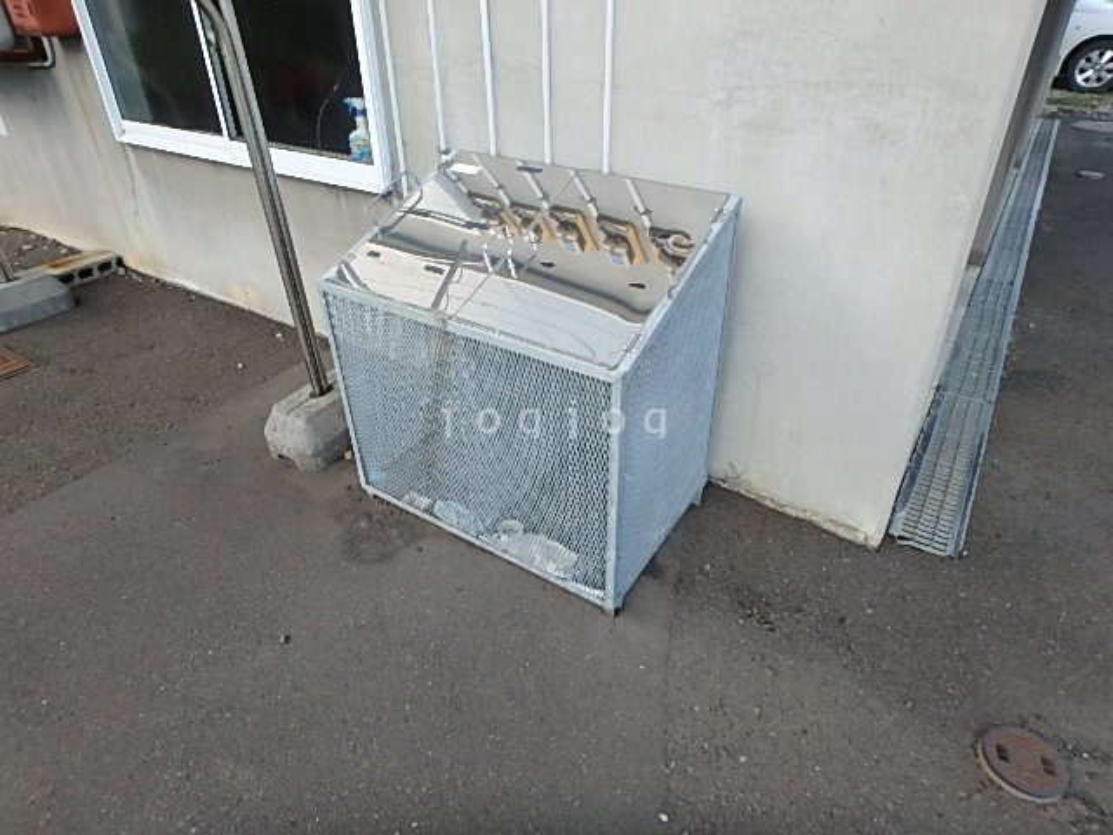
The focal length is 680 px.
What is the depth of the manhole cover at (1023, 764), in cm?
152.0
